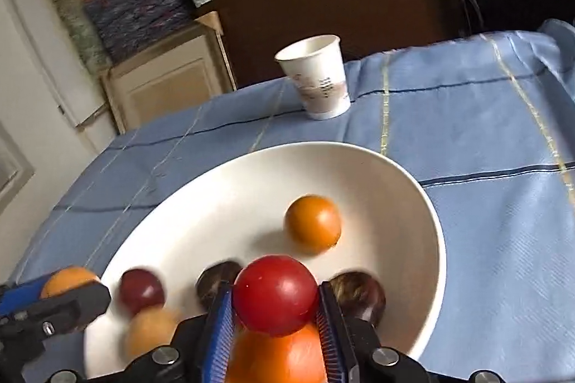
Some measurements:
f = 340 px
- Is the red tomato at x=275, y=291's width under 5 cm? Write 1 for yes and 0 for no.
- 1
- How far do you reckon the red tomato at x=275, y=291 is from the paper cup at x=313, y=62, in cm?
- The actual distance between the red tomato at x=275, y=291 and the paper cup at x=313, y=62 is close to 29.2 cm.
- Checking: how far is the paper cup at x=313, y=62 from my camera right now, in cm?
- The camera sees the paper cup at x=313, y=62 at a depth of 33.7 cm.
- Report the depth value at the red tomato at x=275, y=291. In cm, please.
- The z-distance from the camera to the red tomato at x=275, y=291 is 10.9 cm.
